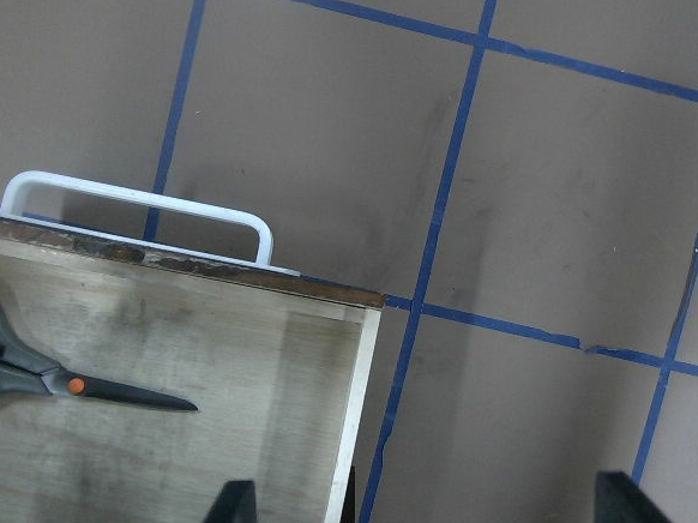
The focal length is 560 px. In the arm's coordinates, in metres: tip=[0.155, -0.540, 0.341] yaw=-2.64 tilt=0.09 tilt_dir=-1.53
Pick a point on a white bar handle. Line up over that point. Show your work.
White bar handle: at (24, 181)
Where the gripper would land: (382, 342)
Error right in the image ≈ -0.221 m
Error up in the image ≈ 0.123 m
Image right, in the arm's axes = (cos(yaw), sin(yaw)) = (cos(-2.64), sin(-2.64)) = (-0.877, -0.481)
Image up, in the arm's axes = (-sin(yaw), cos(yaw)) = (0.481, -0.877)
Move = error right × image right + error up × image up = -0.221 × (-0.877, -0.481) + 0.123 × (0.481, -0.877) = (0.253, -0.002) m
Target = tip + move = (0.155, -0.540) + (0.253, -0.002) = (0.408, -0.542) m
Length of the move = √(0.253² + (-0.002)²) = 0.253 m
Lined up already (within 0.02 m)? 0.253 ≥ 0.02, so no
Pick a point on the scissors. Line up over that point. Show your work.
Scissors: at (24, 370)
Where the gripper would land: (382, 342)
Error right in the image ≈ -0.241 m
Error up in the image ≈ 0.004 m
Image right, in the arm's axes = (cos(yaw), sin(yaw)) = (cos(-2.64), sin(-2.64)) = (-0.877, -0.481)
Image up, in the arm's axes = (-sin(yaw), cos(yaw)) = (0.481, -0.877)
Move = error right × image right + error up × image up = -0.241 × (-0.877, -0.481) + 0.004 × (0.481, -0.877) = (0.213, 0.112) m
Target = tip + move = (0.155, -0.540) + (0.213, 0.112) = (0.368, -0.428) m
Length of the move = √(0.213² + 0.112²) = 0.241 m
Lined up already (within 0.02 m)? 0.241 ≥ 0.02, so no
